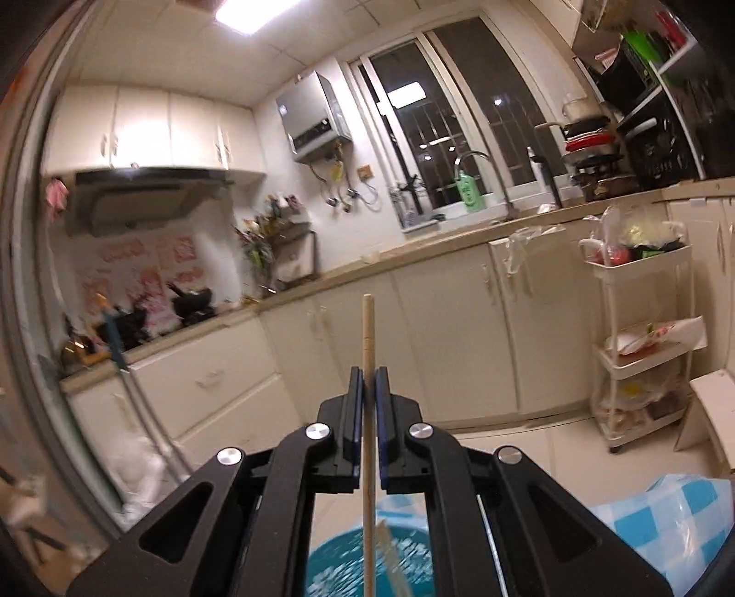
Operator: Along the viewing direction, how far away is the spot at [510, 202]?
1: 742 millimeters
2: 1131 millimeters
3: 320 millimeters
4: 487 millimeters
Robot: 2
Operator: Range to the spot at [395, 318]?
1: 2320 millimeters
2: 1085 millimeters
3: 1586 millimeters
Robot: 2
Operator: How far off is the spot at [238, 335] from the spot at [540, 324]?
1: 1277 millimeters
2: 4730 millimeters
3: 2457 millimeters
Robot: 1
